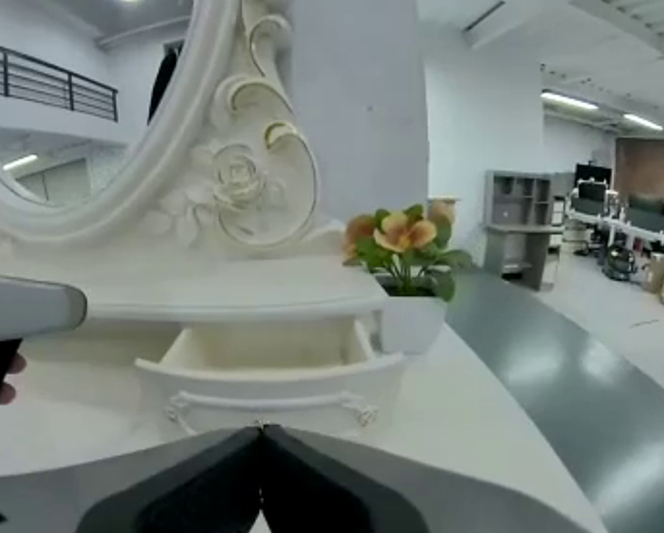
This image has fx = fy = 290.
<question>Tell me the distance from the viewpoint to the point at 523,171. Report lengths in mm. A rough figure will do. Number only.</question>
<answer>3403</answer>
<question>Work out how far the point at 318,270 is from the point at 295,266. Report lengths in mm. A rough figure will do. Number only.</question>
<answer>29</answer>
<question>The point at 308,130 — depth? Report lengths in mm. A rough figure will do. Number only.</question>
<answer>329</answer>
